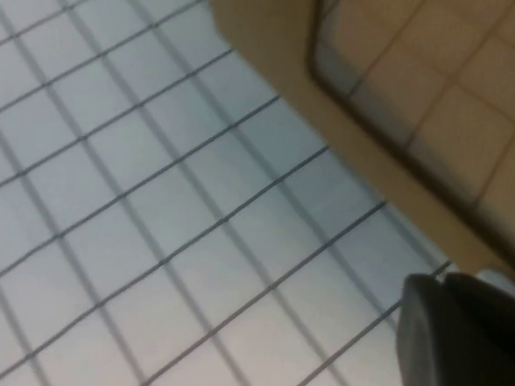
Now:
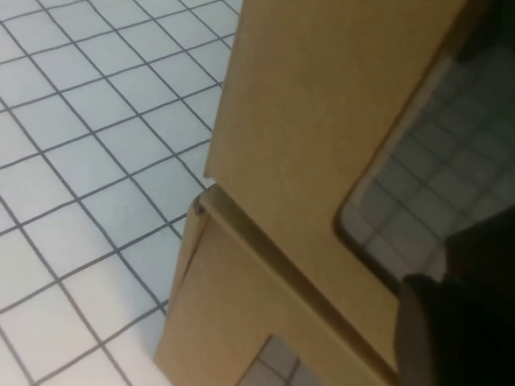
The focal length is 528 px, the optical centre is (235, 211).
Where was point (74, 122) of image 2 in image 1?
out of view
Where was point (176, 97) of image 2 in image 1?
out of view
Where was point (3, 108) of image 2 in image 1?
out of view
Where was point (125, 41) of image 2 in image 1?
out of view
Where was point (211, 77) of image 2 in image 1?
out of view
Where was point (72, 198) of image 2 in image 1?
out of view
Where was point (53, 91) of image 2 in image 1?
out of view
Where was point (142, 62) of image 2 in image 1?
out of view
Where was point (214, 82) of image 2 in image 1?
out of view
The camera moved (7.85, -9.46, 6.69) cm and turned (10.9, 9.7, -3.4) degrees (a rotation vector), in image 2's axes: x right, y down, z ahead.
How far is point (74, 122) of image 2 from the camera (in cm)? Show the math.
Match in image 1: out of view, so can't triangulate
Depth ≈ 42.0 cm
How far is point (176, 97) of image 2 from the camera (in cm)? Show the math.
Match in image 1: out of view, so can't triangulate
Depth ≈ 46.0 cm
